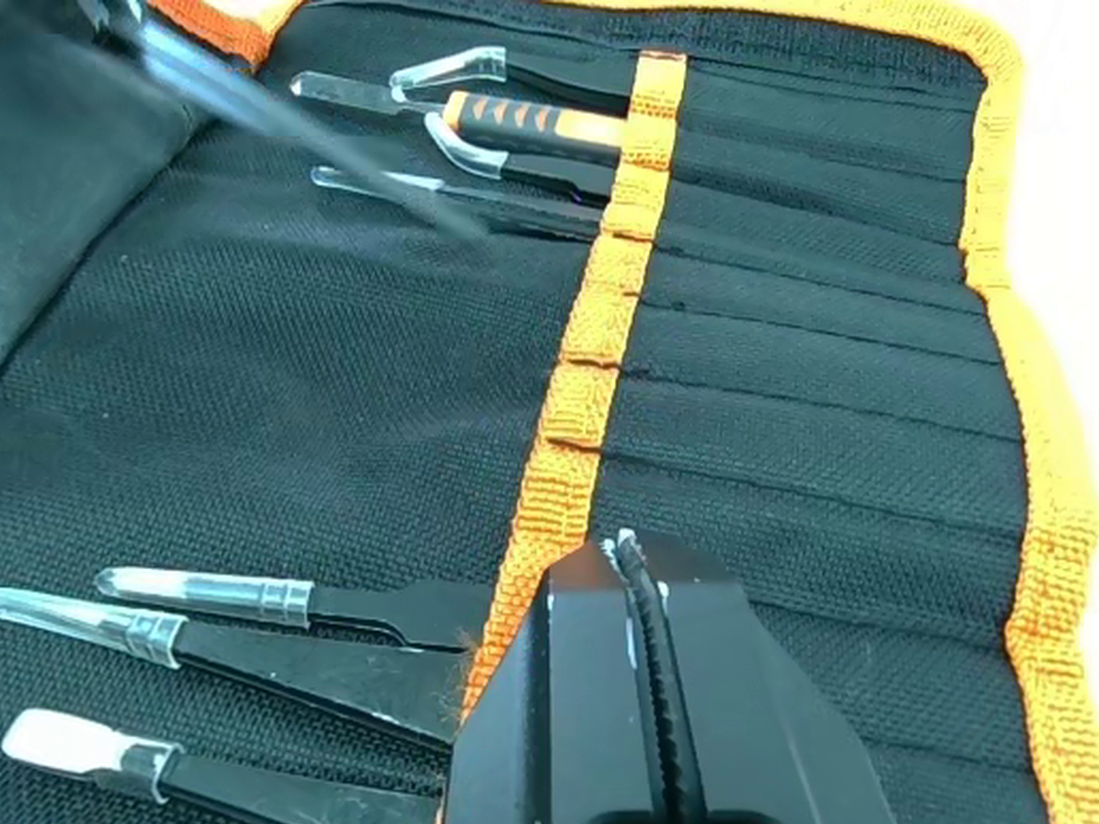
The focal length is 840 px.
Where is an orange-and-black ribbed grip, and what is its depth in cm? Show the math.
Pixel: (493, 122)
Edges: (443, 115), (620, 140)
Size in pixels = sqrt((620 - 443)^2 + (140 - 115)^2) = 179 px
Actual size ≈ 4.0 cm
Distance = focal length * actual size / size in pixels = 840 * 4.0 / 179 = 18.8 cm
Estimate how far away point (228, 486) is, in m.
0.12
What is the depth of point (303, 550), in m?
0.12
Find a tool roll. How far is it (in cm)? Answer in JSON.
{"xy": [152, 350], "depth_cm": 13.7}
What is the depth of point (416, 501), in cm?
12.2
